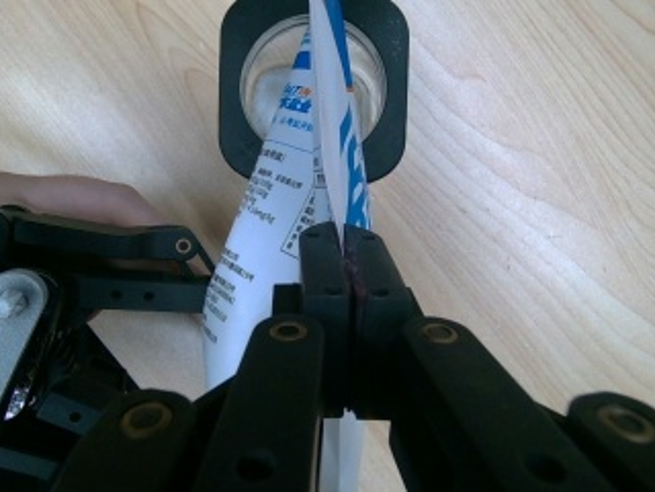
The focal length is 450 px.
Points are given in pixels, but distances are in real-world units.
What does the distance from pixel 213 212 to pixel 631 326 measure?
9.93 inches

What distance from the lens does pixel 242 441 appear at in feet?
0.17

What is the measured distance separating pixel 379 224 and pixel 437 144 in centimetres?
5.6

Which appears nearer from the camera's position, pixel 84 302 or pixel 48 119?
pixel 84 302

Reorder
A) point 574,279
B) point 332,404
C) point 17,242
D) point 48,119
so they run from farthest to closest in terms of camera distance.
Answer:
point 574,279
point 48,119
point 17,242
point 332,404

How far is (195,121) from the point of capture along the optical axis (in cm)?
24.9

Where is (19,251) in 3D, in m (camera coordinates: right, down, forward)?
(-0.091, 0.001, 0.126)

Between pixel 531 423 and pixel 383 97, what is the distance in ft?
0.47

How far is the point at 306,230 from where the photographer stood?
0.11 m

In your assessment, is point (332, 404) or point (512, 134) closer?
point (332, 404)

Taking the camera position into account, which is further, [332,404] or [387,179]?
[387,179]

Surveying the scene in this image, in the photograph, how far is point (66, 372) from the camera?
14.5 centimetres

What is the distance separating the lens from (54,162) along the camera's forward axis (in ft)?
0.81

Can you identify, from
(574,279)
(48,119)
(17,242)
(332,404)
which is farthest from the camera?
(574,279)

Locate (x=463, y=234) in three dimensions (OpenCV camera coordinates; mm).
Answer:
(78, -7, 261)

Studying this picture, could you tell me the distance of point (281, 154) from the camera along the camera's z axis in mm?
128

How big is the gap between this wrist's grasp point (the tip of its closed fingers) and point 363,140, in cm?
8.0

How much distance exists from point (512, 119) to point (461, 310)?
0.369ft

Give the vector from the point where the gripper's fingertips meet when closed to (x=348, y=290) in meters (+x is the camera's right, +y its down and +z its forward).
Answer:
(0.002, 0.002, -0.030)

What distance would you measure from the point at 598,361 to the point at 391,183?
0.16m

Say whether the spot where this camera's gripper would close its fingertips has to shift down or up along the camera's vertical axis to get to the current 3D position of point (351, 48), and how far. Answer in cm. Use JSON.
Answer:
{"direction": "up", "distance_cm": 8.4}

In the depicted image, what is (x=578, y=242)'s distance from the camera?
0.869ft

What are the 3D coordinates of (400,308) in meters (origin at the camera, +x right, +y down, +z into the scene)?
(0.013, 0.011, 0.079)

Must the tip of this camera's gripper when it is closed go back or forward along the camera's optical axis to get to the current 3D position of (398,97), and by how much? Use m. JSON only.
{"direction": "forward", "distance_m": 0.062}

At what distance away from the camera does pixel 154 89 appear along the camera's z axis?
0.25m

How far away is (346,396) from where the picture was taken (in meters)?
0.08

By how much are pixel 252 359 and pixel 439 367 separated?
0.090 feet
